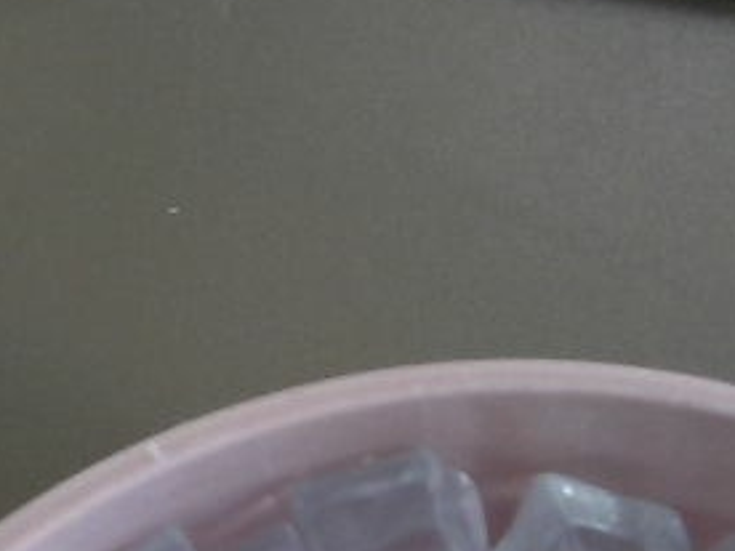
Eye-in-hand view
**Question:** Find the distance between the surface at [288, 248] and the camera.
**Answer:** The surface at [288, 248] sits 23.6 cm from the camera.

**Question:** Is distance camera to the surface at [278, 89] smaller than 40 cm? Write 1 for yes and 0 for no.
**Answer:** 1

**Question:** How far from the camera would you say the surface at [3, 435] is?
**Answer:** The depth of the surface at [3, 435] is 22.0 cm.

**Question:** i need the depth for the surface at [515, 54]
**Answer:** The camera is separated from the surface at [515, 54] by 25.1 cm.

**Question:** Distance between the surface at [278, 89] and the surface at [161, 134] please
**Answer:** Straight-line distance, the surface at [278, 89] to the surface at [161, 134]: 2.5 cm.

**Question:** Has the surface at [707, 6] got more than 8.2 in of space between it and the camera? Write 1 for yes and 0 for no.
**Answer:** 1

